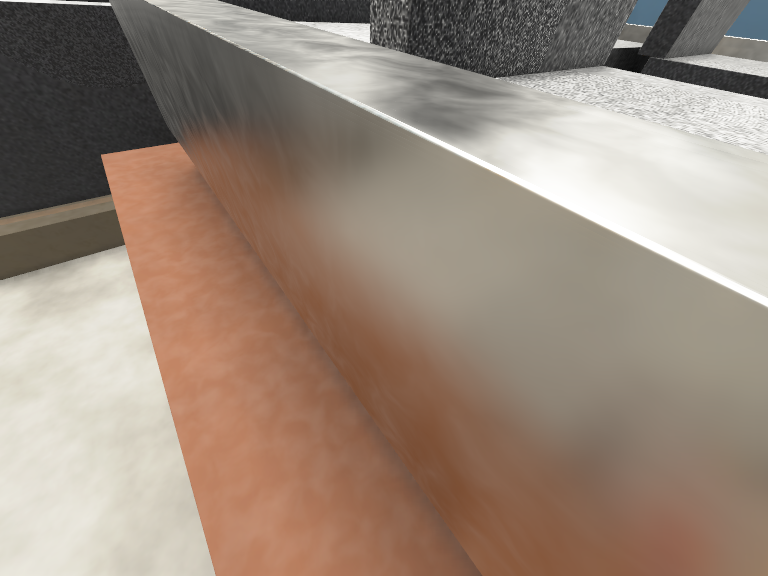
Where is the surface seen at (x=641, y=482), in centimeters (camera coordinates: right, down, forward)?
(9.1, 6.9, 9.7)

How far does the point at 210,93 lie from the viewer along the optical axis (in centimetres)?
33.7

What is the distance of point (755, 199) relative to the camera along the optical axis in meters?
0.089

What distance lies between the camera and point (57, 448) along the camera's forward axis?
933mm

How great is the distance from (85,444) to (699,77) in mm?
2323

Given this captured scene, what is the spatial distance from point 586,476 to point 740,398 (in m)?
0.073

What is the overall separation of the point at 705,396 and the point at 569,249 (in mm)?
50

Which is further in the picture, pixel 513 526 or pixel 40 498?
pixel 40 498

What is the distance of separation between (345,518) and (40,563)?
1.023 metres

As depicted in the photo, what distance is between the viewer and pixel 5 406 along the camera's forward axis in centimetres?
100.7

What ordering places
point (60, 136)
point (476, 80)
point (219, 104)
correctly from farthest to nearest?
point (60, 136) → point (219, 104) → point (476, 80)

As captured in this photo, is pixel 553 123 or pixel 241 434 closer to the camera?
pixel 553 123

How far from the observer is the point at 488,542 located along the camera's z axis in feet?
0.779

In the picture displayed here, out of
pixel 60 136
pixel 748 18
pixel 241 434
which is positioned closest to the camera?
pixel 241 434

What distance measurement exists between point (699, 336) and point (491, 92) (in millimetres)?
163

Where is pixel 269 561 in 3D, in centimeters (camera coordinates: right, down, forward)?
(-16.8, 40.2, 40.0)

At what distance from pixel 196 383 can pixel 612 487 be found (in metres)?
0.673

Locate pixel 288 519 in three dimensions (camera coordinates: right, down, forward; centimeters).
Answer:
(-15.2, 36.8, 43.3)

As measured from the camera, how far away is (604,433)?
10.0 centimetres

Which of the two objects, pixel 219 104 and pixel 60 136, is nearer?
pixel 219 104

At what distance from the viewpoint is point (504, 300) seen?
0.363 feet

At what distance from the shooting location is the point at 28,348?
1.160 meters

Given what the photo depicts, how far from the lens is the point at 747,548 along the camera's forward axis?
0.079 meters
